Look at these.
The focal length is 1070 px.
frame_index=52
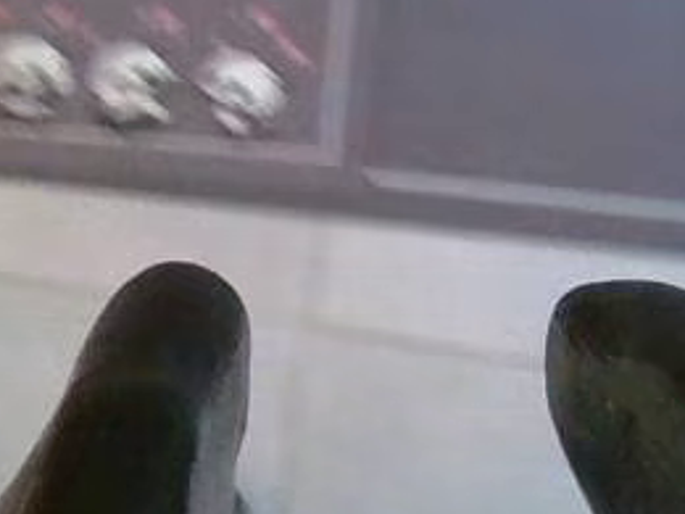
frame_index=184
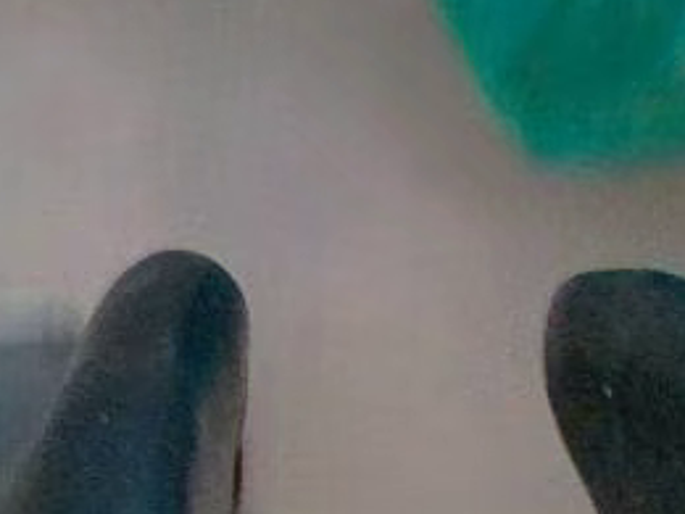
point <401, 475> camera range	611 mm.
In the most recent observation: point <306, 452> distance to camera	616 mm.
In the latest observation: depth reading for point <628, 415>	81 mm.
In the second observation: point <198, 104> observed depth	643 mm.
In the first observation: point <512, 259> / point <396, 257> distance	69 mm.
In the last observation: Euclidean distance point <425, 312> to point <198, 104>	186 mm.
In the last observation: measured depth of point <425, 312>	625 mm.
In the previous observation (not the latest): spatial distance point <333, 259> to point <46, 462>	571 mm.
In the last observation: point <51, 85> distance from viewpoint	645 mm.
